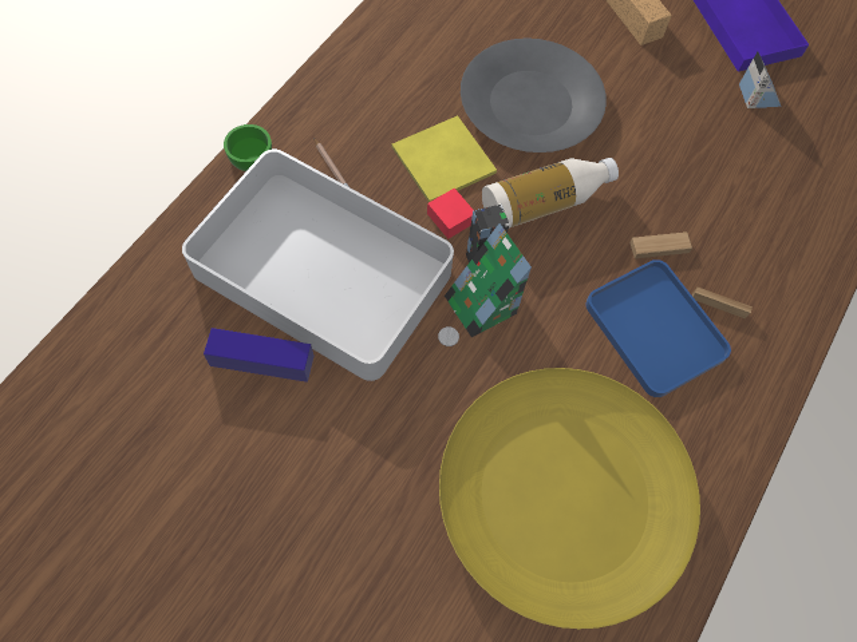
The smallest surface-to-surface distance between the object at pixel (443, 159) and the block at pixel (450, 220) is 0.8 centimetres.
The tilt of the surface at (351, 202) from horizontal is 90 degrees.
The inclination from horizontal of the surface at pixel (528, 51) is 26 degrees.
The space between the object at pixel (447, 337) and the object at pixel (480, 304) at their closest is 1.1 centimetres.
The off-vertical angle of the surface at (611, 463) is 90 degrees.
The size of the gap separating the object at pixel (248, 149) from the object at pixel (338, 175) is 5.7 centimetres.
